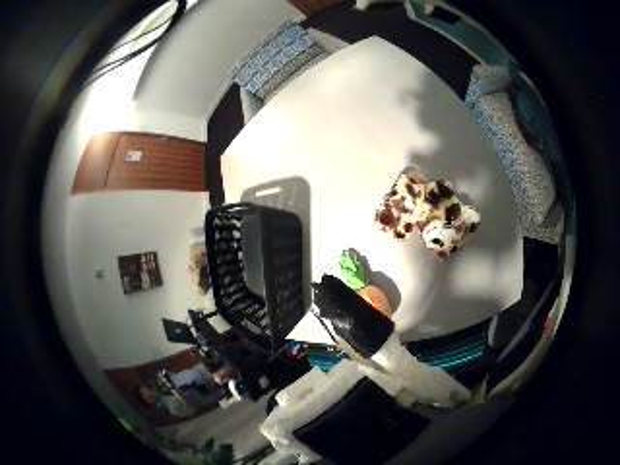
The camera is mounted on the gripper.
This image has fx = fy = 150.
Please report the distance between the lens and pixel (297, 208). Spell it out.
Fifteen inches
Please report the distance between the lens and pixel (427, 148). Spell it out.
Eight inches
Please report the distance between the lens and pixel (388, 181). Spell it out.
Ten inches
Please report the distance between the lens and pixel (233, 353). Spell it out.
Twenty-seven inches
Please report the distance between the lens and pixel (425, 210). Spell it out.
Seven inches
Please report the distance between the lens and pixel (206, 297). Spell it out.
Thirty-six inches
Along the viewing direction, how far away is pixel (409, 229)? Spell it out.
Nine inches
